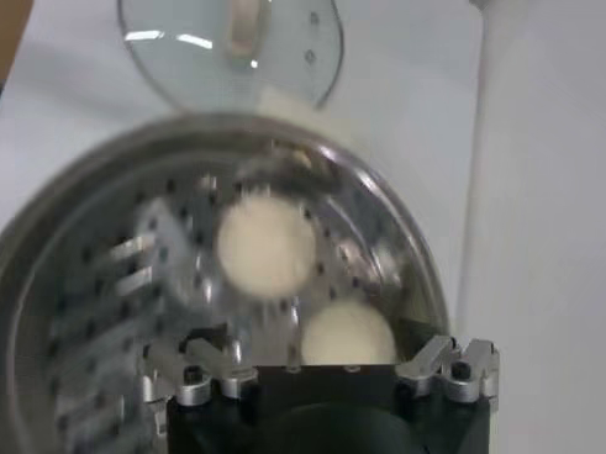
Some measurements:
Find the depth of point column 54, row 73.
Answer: Around 44.6 cm.
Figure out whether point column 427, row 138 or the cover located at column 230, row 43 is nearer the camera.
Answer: Pretty sure it's the cover located at column 230, row 43.
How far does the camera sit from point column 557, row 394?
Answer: Roughly 42.8 cm from the viewpoint.
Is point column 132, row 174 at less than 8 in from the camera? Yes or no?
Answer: no
